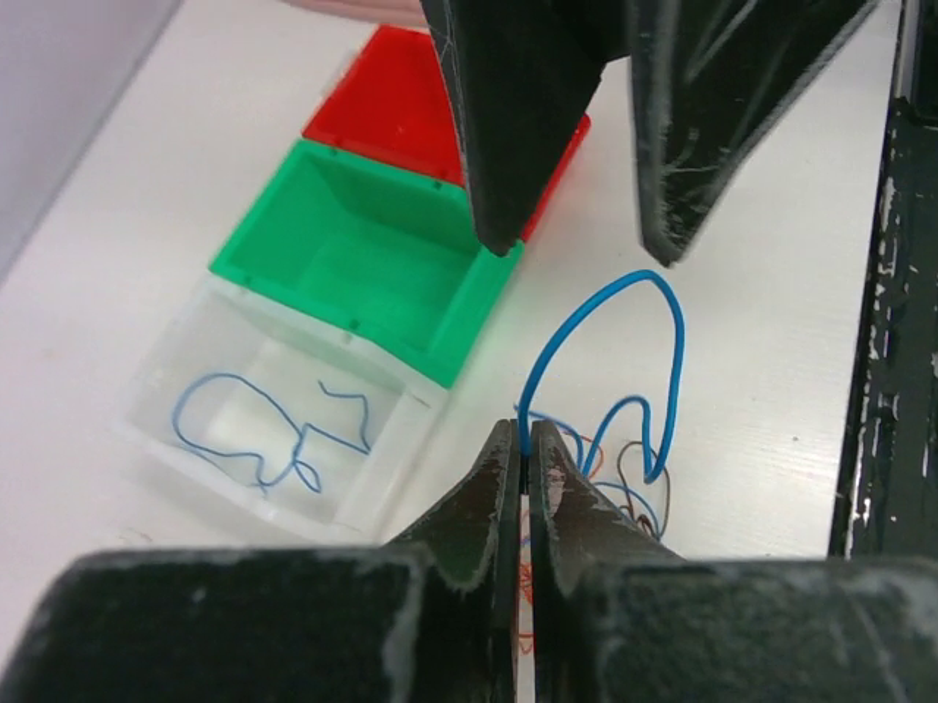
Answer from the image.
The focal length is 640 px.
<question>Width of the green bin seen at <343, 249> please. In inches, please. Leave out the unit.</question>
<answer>4.7</answer>
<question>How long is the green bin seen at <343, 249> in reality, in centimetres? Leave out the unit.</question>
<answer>18.3</answer>
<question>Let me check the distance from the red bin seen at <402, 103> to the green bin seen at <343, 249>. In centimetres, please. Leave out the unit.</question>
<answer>13.8</answer>
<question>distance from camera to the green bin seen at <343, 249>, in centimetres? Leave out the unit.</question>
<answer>51.4</answer>
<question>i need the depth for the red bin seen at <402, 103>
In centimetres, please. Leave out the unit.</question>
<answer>53.7</answer>
